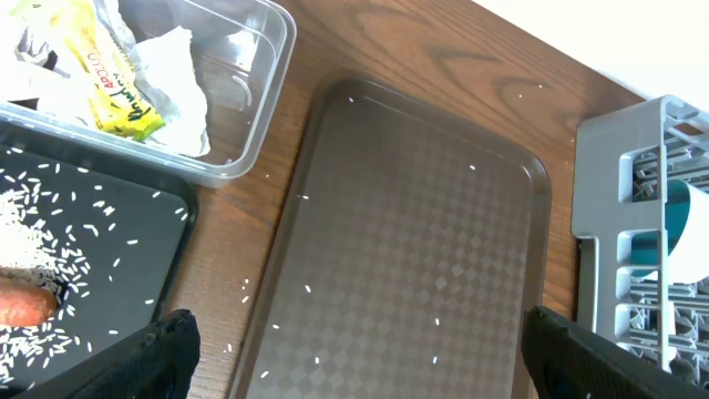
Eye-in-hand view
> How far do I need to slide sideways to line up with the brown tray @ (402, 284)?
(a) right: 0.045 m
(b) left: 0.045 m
a
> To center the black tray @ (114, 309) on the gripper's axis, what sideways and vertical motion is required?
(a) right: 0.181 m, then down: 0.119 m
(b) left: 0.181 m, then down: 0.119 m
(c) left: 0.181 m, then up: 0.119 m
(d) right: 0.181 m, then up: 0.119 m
b
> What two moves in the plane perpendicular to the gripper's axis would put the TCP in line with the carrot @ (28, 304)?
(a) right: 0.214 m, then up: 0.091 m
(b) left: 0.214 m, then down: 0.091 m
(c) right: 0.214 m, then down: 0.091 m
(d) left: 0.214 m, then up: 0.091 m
b
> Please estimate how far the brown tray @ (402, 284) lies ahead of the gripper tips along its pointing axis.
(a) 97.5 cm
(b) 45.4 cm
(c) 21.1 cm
c
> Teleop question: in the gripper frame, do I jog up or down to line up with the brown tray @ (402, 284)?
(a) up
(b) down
b
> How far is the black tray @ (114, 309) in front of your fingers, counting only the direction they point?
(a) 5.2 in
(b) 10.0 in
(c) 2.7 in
a
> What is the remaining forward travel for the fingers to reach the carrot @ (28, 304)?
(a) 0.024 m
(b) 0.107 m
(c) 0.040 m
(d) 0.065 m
b
